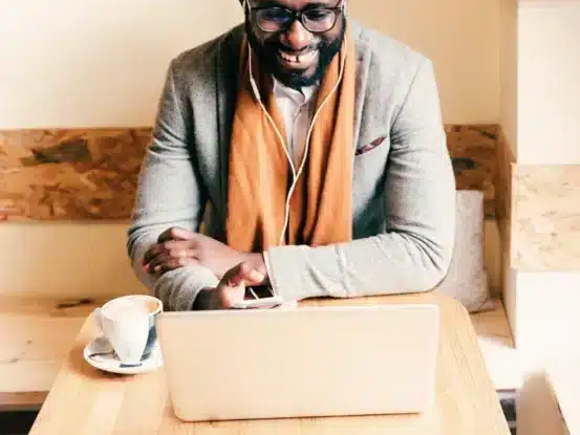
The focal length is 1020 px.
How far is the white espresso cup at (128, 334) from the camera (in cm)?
161.4
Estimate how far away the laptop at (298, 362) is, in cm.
136.9
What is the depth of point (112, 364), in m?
1.609
